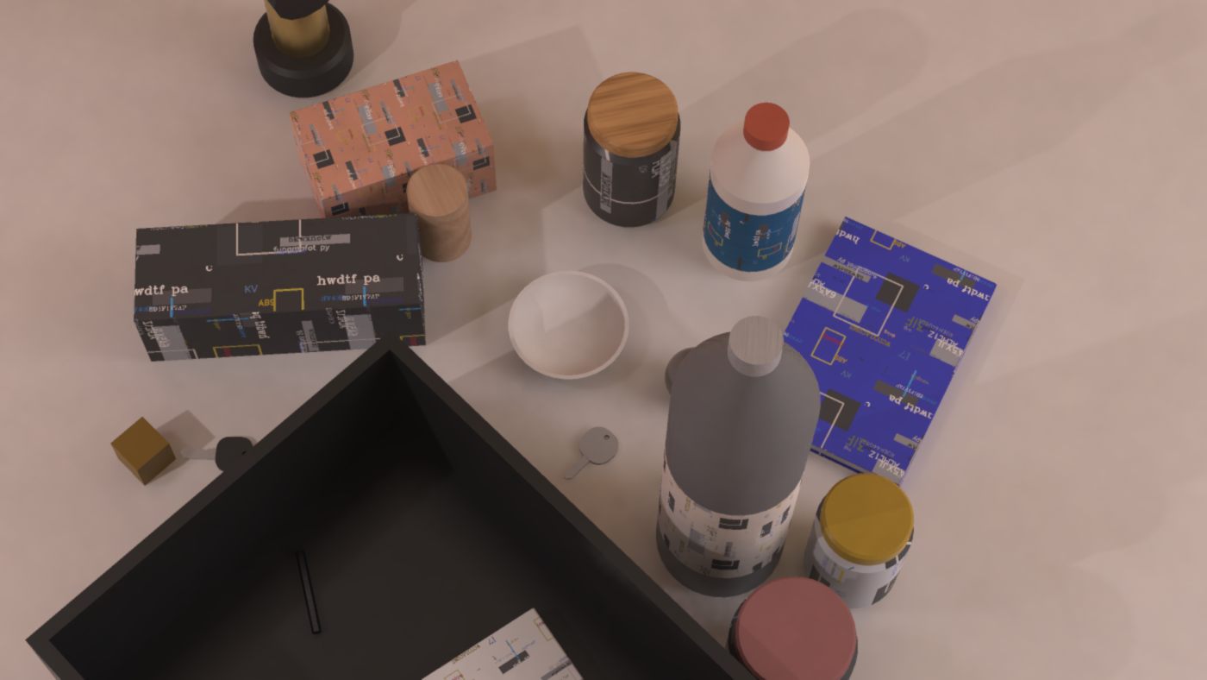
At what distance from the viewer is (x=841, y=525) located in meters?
1.324

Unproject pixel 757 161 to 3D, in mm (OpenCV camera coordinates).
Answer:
(103, -119, 1389)

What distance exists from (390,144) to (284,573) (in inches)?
12.31

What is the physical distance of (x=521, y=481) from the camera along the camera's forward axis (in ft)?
4.340

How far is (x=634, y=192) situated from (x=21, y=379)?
1.490ft

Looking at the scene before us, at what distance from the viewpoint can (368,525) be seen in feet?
4.660

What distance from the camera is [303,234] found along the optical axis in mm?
1445

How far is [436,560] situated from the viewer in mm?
1410

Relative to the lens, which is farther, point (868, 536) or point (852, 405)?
point (852, 405)

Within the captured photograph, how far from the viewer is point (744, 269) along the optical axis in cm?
149.3

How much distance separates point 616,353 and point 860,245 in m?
0.200

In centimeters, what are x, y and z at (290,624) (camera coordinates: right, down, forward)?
(-20.9, 19.0, 138.9)

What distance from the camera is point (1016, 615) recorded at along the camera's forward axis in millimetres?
1402

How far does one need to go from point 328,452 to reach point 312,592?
95 mm

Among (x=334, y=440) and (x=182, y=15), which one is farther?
(x=182, y=15)

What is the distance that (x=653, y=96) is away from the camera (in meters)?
1.442

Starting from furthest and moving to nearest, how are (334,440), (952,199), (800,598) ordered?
(952,199)
(334,440)
(800,598)
